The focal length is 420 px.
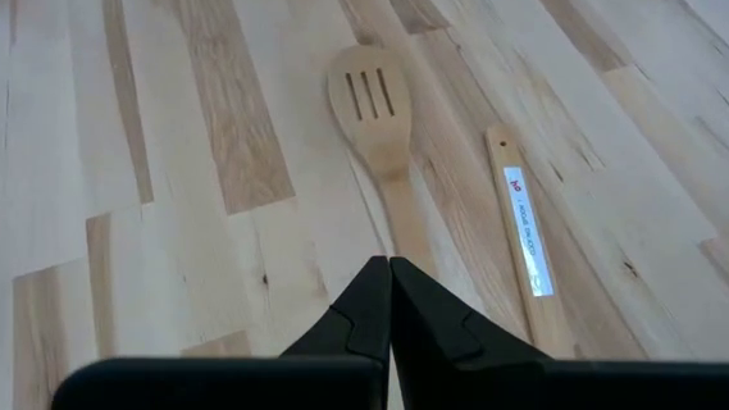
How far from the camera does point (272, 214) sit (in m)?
0.273

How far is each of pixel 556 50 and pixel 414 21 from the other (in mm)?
122

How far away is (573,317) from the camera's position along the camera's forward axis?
25.7cm

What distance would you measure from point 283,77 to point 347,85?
0.051 meters

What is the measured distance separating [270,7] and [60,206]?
8.96 inches

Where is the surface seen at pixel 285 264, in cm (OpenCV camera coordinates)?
(-5.0, 3.7, 25.9)

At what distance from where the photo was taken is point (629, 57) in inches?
14.05

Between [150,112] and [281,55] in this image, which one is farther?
[281,55]

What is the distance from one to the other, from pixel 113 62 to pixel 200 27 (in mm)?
74

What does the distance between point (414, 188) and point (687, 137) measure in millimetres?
218

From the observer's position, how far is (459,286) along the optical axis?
0.261 metres

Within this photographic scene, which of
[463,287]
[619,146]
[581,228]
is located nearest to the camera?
[463,287]

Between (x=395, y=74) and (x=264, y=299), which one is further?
(x=395, y=74)

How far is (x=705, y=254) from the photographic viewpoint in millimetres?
282

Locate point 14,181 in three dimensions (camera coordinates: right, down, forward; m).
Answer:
(-0.234, -0.016, 0.269)

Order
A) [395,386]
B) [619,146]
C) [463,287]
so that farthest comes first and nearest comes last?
1. [619,146]
2. [463,287]
3. [395,386]

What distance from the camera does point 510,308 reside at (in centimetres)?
25.8

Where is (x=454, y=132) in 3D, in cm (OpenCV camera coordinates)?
(6.6, -5.4, 31.1)

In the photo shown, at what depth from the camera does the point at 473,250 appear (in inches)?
10.71

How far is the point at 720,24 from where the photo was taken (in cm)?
38.1

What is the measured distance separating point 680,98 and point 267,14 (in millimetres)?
346

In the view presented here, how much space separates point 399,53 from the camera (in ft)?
1.122
